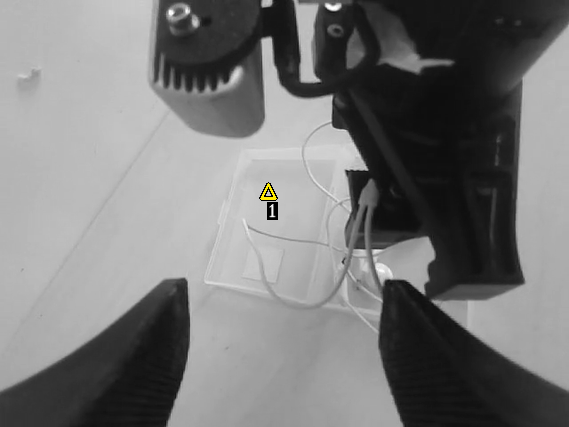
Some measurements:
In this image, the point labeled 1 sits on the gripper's left.
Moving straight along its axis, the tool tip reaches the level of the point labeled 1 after twenty-two centimetres.
